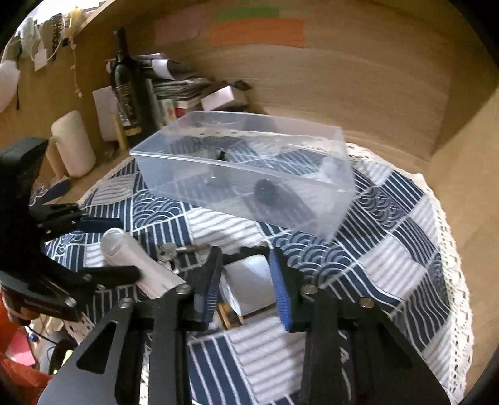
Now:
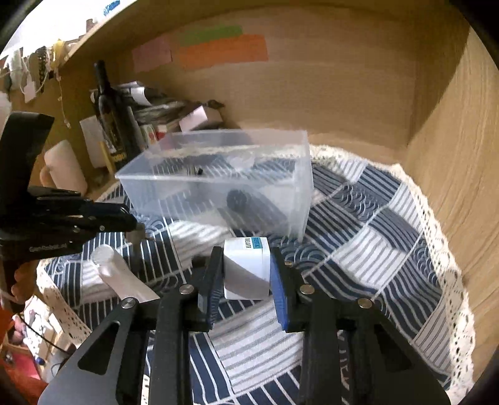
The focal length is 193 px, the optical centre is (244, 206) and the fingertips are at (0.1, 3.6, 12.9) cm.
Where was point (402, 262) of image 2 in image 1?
[421, 276]
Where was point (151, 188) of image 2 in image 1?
[167, 168]
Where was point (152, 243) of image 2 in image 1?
[166, 230]
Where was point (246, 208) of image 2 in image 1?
[274, 201]
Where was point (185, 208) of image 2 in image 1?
[205, 194]
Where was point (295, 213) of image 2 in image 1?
[325, 213]
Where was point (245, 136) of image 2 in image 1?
[272, 122]
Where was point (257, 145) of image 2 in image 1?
[284, 134]
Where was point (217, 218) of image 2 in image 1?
[242, 209]
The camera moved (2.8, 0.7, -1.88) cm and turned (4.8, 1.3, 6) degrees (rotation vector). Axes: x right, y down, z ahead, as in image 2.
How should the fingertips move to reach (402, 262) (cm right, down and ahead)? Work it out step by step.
Match in image 1: (421, 276)
Lens distortion: too large to triangulate
Estimated depth ≈ 15.1 cm
Right of the camera ≈ 17.3 cm
Down from the camera ≈ 6.2 cm
From the fingertips = (right, down, depth) − fingertips = (17.3, 6.2, 15.1) − (0.1, 3.6, 12.9) = (17.2, 2.6, 2.2) cm
Would the fingertips close on that exact spot? no
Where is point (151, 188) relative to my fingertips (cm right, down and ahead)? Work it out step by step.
Match in image 1: (167, 168)
Lens distortion: too large to triangulate
Estimated depth ≈ 22.2 cm
Right of the camera ≈ -11.8 cm
Down from the camera ≈ -2.3 cm
From the fingertips = (right, down, depth) − fingertips = (-11.8, -2.3, 22.2) − (0.1, 3.6, 12.9) = (-11.9, -5.9, 9.3) cm
Would the fingertips close on that exact spot? no
